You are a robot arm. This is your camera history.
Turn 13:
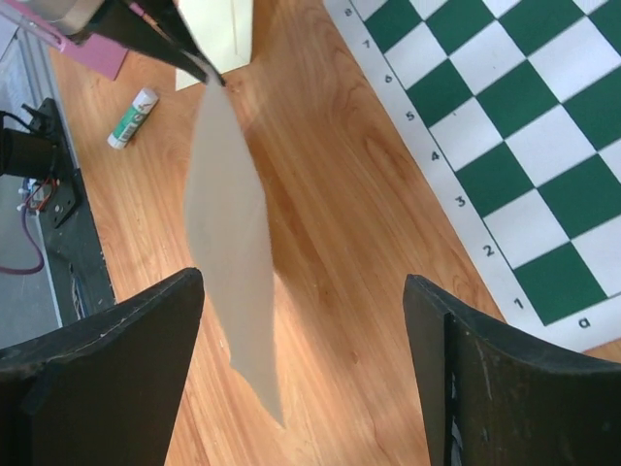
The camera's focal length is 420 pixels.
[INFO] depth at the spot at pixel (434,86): 294mm
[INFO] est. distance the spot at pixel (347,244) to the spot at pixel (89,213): 391mm
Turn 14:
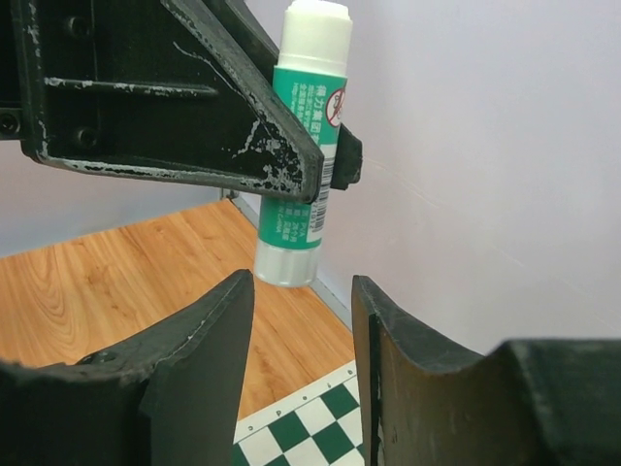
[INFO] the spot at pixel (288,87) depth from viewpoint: 104mm
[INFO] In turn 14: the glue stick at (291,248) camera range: 116mm
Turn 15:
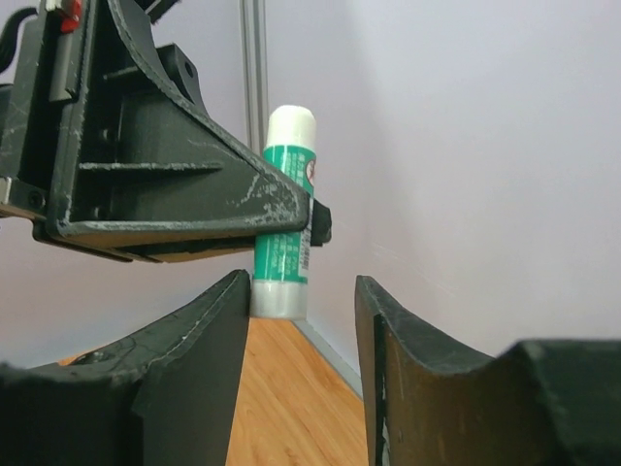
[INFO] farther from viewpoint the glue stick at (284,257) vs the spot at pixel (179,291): the spot at pixel (179,291)
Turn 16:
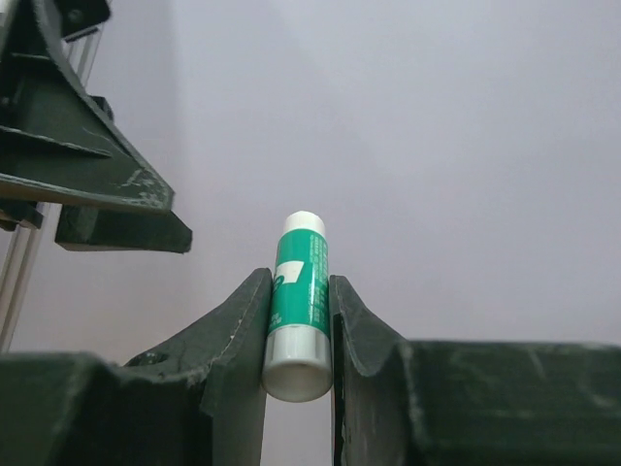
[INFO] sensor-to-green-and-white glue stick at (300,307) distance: 124mm
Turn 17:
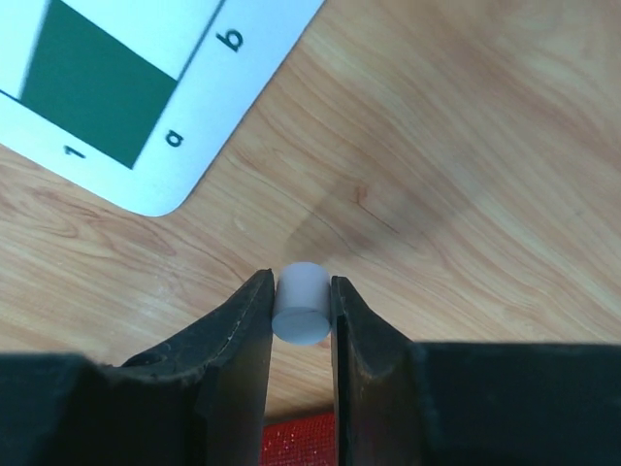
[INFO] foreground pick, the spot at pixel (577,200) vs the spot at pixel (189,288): the spot at pixel (577,200)
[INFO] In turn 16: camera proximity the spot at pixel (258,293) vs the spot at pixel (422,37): the spot at pixel (258,293)
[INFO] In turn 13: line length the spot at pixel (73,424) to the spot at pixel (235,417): 336mm
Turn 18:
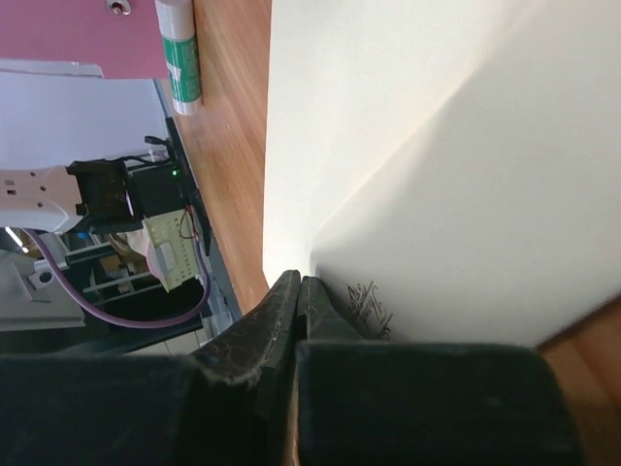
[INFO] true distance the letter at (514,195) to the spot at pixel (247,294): 314mm
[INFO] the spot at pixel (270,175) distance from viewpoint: 171mm
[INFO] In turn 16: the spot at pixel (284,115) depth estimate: 514mm
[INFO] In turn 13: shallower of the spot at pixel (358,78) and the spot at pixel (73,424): the spot at pixel (73,424)
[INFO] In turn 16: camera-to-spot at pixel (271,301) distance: 135mm
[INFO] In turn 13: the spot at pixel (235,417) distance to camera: 379mm
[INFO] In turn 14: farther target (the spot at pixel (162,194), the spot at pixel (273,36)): the spot at pixel (162,194)
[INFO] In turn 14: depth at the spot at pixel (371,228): 562mm
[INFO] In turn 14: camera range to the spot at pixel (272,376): 533mm
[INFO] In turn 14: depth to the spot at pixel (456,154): 427mm
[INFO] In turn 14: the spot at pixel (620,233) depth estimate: 323mm
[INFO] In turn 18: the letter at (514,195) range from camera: 55mm
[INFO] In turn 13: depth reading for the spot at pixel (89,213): 548mm
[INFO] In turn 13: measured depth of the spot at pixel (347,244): 326mm
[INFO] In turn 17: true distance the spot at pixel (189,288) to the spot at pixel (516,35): 147mm
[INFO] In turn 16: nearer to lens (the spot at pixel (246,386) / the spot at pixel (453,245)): the spot at pixel (246,386)
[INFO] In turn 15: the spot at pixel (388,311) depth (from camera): 104mm
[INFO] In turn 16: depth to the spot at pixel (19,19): 185mm
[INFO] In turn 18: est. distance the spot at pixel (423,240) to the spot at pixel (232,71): 148mm
